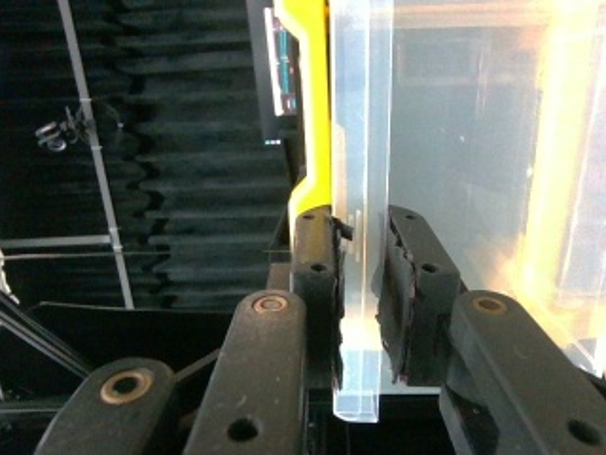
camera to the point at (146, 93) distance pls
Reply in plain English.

The depth is 6.8 feet.

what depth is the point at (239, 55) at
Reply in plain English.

Depth: 6.6 feet.

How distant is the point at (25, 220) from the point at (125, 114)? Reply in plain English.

roughly 2.7 feet

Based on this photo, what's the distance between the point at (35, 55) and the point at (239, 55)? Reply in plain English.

About 3.3 feet apart.

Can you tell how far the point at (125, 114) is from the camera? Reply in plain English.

Roughly 6.9 feet from the viewpoint.

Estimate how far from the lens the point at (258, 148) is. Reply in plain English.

Estimated at 7.0 feet.

